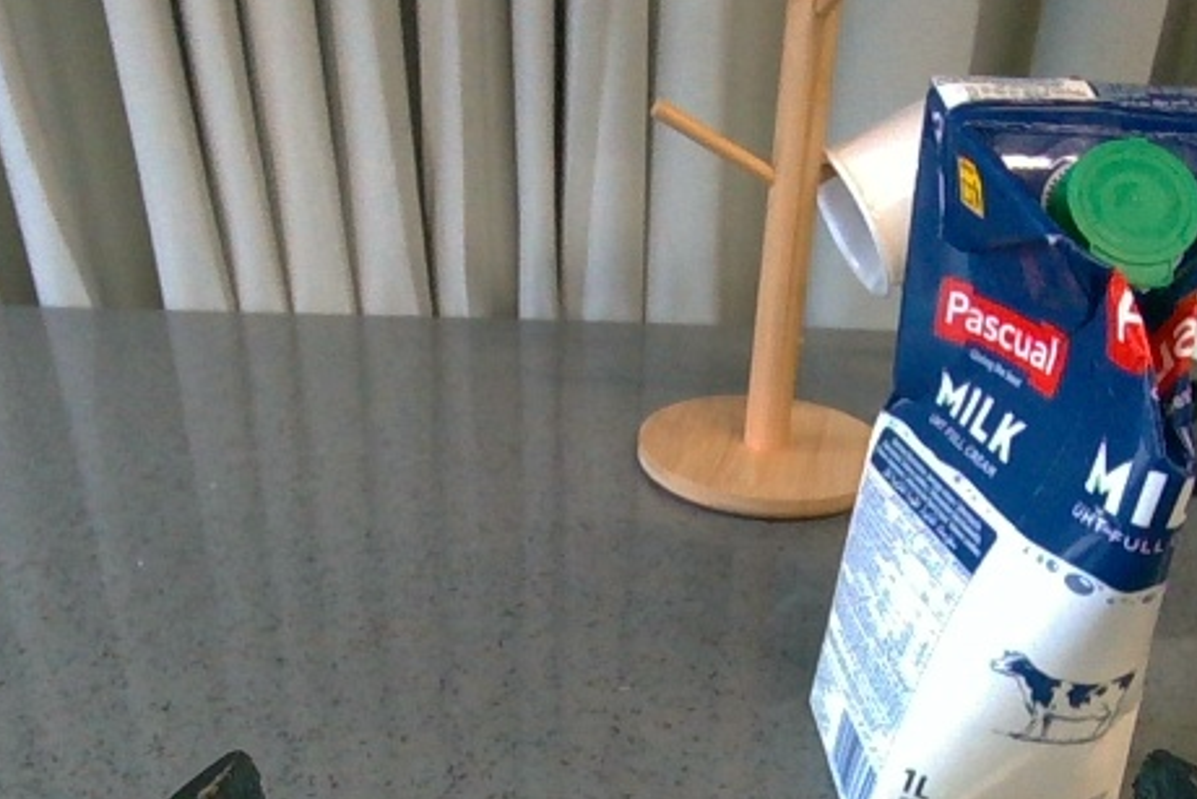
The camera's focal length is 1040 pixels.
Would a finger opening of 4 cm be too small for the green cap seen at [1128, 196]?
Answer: no
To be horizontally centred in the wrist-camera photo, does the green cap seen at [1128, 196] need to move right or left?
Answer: left
